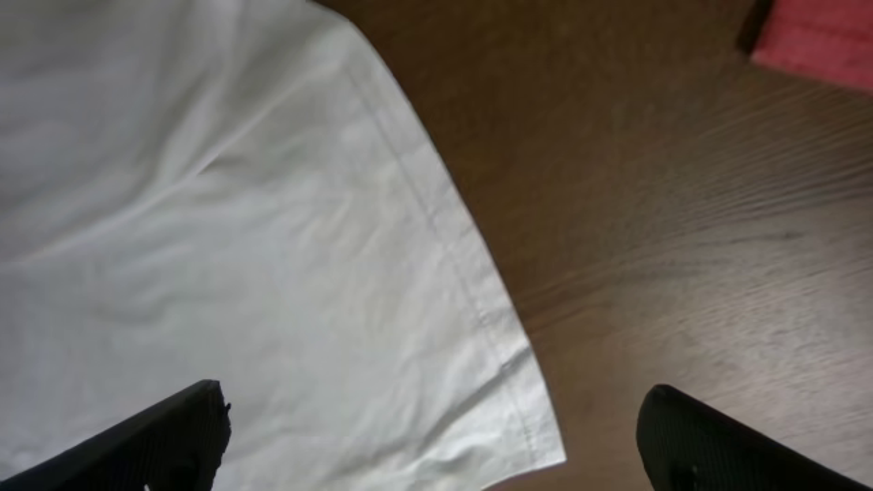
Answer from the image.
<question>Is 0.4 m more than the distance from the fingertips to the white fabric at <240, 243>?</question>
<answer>yes</answer>
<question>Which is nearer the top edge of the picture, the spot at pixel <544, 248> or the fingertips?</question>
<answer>the spot at pixel <544, 248></answer>
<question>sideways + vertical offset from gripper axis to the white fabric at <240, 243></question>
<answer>0.112 m to the left and 0.035 m down</answer>
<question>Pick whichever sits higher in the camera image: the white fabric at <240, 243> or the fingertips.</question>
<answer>the white fabric at <240, 243></answer>
